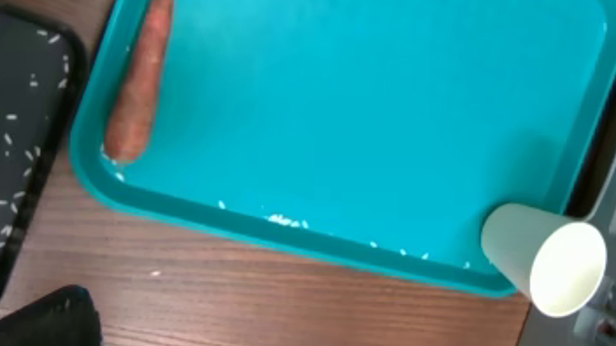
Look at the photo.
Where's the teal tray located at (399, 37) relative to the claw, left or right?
right
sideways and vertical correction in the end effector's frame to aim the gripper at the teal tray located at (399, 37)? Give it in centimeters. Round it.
You'd move 2 cm right and 7 cm down.
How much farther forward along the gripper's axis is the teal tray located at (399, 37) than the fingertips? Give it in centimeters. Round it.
Estimated 36 cm.
